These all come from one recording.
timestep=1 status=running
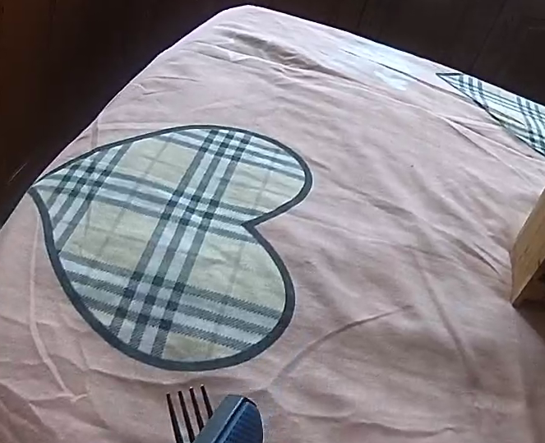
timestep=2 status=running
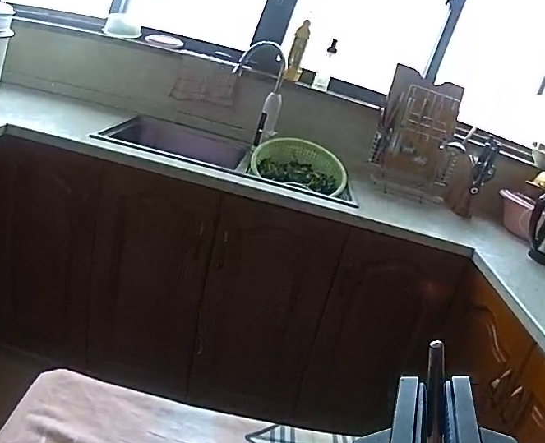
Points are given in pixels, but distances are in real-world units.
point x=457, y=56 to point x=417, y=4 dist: 0.319 m
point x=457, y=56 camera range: 2.220 m
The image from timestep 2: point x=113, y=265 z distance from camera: 1.541 m
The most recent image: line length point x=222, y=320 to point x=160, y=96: 0.991 m
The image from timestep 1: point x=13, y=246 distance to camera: 0.293 m
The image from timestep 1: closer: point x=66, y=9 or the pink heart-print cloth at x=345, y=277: the pink heart-print cloth at x=345, y=277
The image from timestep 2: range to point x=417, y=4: 2.162 m
